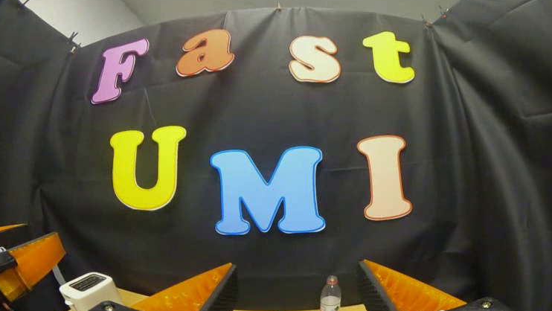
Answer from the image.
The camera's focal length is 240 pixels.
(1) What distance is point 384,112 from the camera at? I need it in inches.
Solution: 29 inches
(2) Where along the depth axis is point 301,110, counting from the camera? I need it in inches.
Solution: 30 inches
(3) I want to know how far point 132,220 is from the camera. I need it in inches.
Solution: 27 inches
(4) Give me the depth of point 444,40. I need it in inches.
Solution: 28 inches
